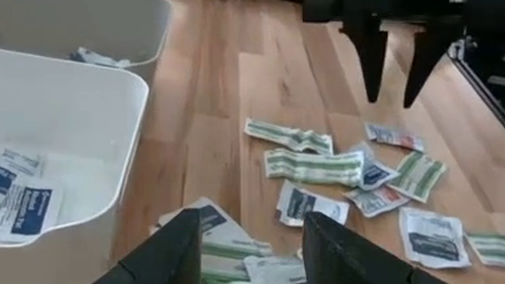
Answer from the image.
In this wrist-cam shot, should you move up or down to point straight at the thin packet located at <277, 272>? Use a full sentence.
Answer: Going by the hand-eye camera, the hand must shift toward the thin packet located at <277, 272> down.
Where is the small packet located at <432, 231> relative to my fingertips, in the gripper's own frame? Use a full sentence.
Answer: Measured from the fingertips in the gripper's frame, the small packet located at <432, 231> lies 157 millimeters right, 111 millimeters down and 204 millimeters forward.
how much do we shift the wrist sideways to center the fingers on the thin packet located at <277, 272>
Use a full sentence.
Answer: In the left-right direction, the thin packet located at <277, 272> is displaced from the claw by 27 millimeters right.
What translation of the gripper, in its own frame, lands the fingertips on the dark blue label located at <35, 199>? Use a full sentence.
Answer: In the end effector's own frame, reaching the dark blue label located at <35, 199> takes a move of 133 millimeters left, 65 millimeters down and 162 millimeters forward.
